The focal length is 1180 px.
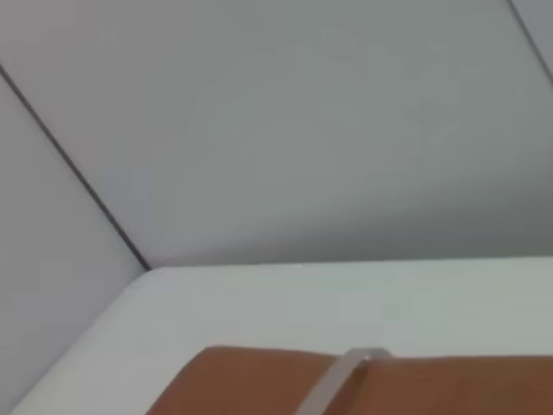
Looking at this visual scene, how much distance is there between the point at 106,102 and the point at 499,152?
33.2cm

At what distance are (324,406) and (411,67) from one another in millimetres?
342

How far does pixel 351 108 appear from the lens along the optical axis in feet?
2.436

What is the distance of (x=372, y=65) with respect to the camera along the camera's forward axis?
70.7 centimetres

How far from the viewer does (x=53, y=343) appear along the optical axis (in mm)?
989

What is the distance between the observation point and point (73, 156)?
0.984m

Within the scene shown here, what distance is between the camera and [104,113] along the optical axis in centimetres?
91.2

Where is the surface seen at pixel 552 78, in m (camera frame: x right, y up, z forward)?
(0.153, 0.071, 0.652)

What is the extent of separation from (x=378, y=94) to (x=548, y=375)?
1.311ft

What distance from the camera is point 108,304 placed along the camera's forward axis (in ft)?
3.329

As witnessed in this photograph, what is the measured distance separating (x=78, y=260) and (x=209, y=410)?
1.932 feet

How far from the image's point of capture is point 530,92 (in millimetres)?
664

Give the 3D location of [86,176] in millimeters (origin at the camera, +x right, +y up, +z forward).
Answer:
(-160, 26, 993)

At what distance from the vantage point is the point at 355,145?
2.506ft
